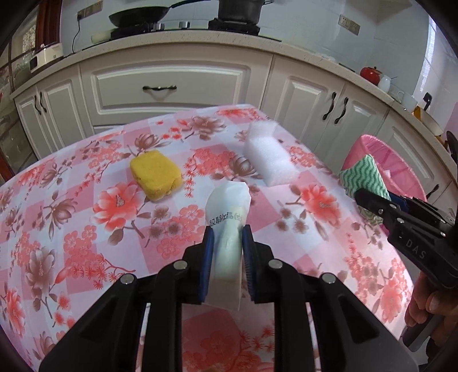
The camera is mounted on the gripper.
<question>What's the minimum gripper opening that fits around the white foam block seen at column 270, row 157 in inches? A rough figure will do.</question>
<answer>2 inches</answer>
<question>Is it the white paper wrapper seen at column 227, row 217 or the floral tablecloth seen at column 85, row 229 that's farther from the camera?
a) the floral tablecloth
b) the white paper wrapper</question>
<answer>a</answer>
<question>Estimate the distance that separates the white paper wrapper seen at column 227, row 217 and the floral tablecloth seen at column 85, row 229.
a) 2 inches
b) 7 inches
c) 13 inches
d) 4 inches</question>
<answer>b</answer>
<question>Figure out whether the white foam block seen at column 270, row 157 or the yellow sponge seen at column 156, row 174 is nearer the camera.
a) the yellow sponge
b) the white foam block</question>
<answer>a</answer>
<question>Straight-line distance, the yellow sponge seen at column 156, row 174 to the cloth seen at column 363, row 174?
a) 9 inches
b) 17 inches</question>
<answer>a</answer>
